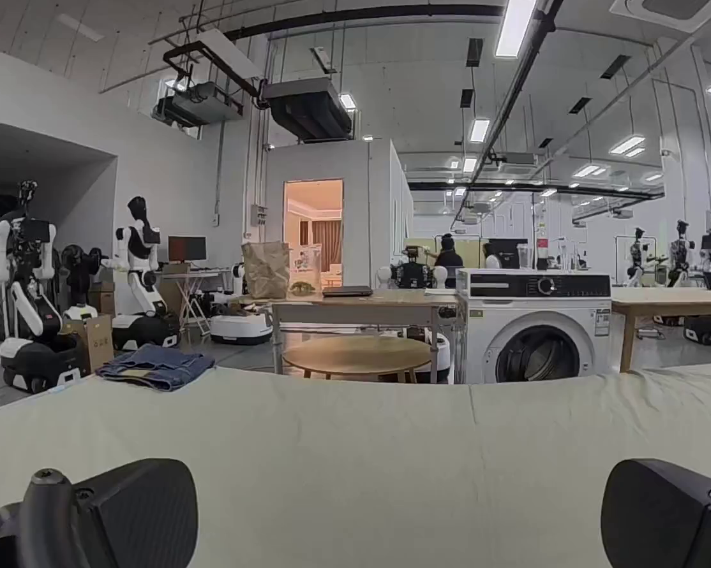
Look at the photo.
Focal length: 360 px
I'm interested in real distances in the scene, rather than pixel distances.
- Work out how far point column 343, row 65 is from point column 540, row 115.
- 200.4 inches
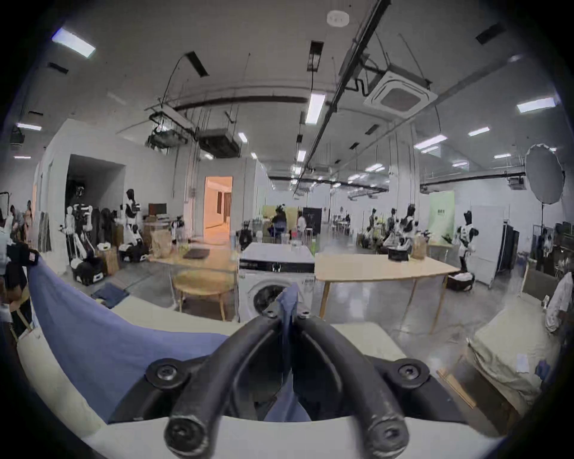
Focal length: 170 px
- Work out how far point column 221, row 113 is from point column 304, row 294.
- 293.6 inches
